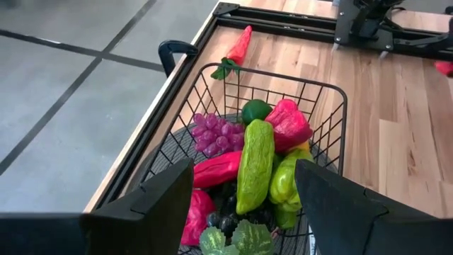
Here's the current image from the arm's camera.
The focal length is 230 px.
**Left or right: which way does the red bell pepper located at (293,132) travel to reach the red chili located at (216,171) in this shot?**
Left

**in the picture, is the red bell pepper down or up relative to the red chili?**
Up

